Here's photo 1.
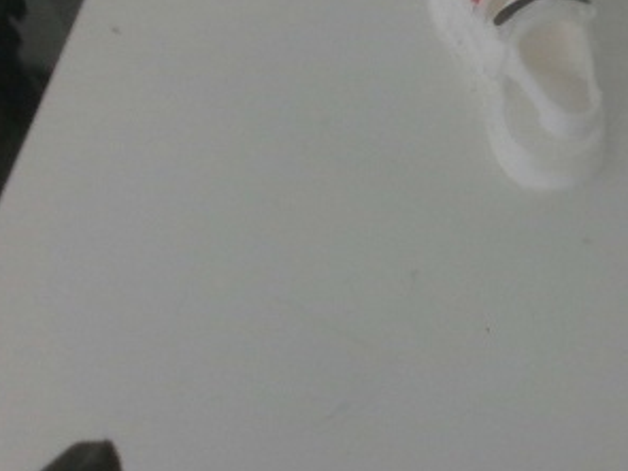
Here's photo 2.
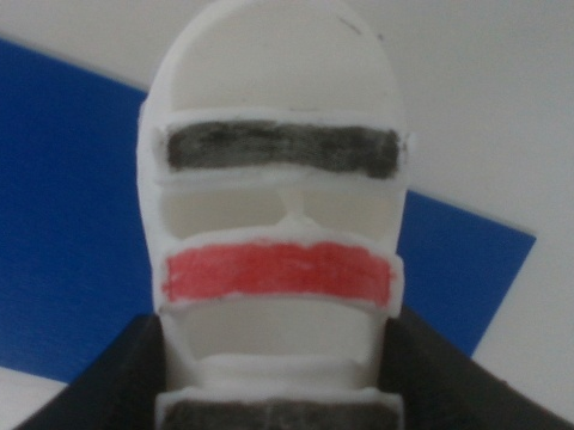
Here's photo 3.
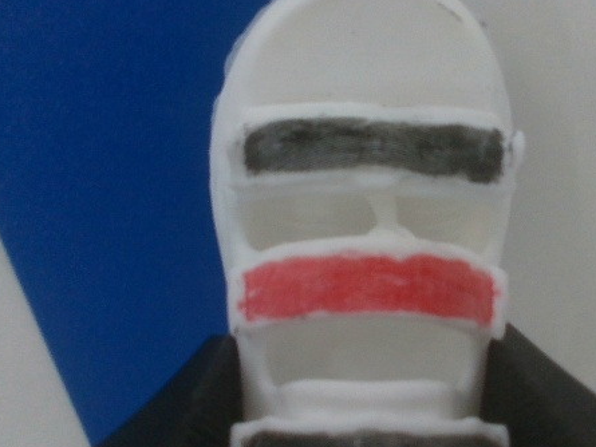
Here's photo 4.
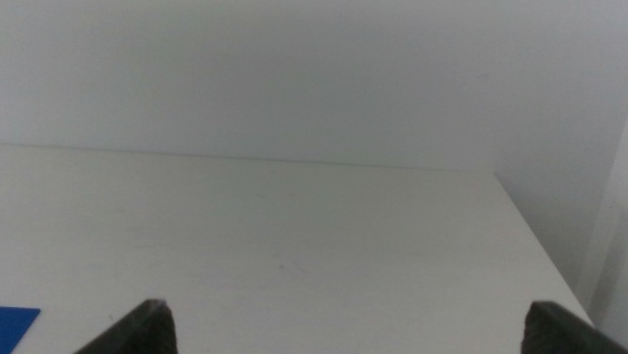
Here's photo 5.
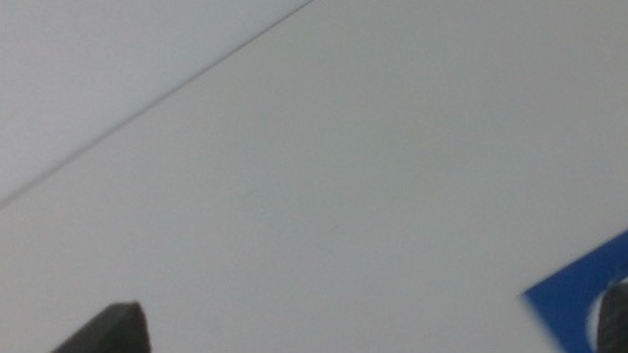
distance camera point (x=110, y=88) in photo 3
13.5 centimetres

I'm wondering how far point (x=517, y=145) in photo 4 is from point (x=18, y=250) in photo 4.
52.6 centimetres

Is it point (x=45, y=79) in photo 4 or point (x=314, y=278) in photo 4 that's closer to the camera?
point (x=314, y=278) in photo 4

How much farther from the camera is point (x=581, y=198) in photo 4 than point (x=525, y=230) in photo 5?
21.5 centimetres

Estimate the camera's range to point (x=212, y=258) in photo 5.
56.4 centimetres

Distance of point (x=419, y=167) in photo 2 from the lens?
18.8 centimetres

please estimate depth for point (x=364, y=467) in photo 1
36.5 centimetres

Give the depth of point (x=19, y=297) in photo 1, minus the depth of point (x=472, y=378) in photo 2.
30.6 centimetres

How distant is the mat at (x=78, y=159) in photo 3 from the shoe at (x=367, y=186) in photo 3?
7.7 centimetres

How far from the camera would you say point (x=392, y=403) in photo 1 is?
37.2 centimetres

